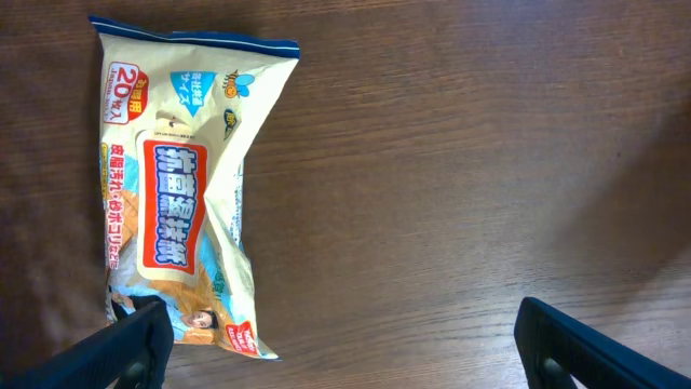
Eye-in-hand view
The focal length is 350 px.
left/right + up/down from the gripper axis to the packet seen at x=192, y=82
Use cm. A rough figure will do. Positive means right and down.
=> [-9, -4]
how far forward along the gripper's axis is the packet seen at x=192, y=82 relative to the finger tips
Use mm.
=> 144
